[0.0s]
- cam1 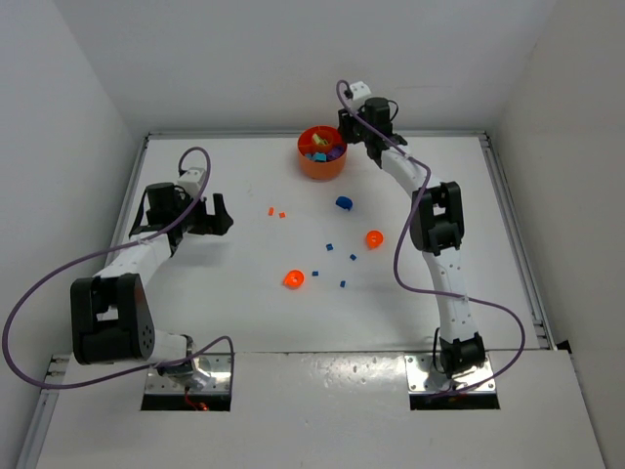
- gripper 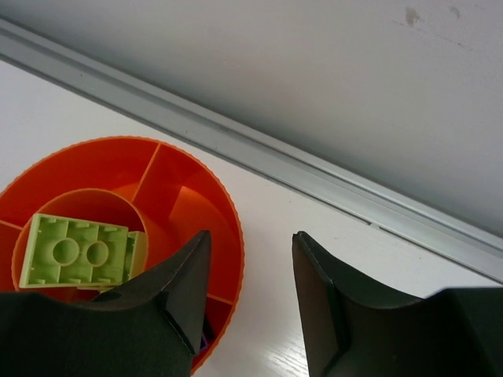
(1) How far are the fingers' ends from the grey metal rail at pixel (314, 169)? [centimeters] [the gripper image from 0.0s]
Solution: 17.4
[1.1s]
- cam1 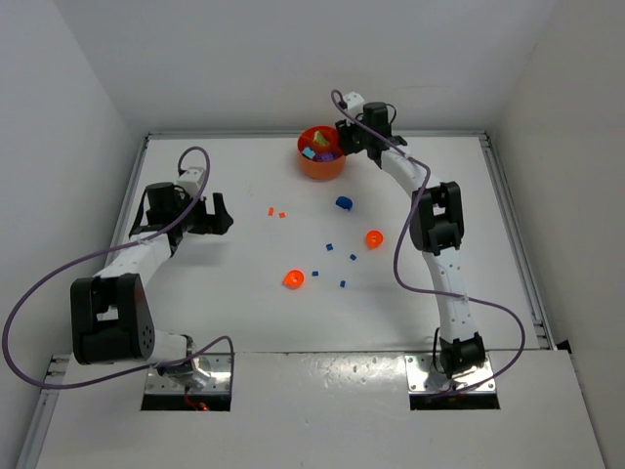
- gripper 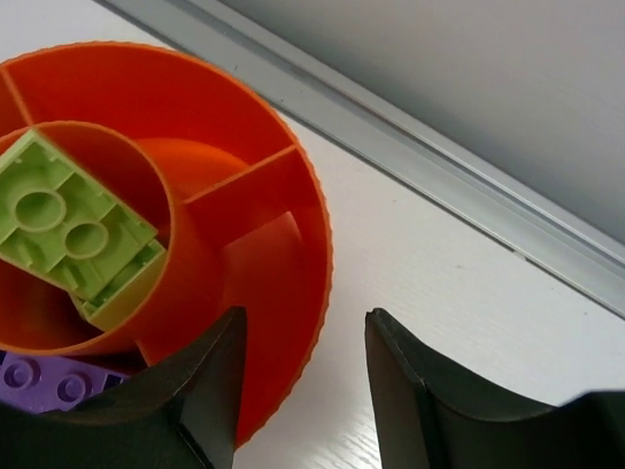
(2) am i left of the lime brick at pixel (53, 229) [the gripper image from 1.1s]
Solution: no
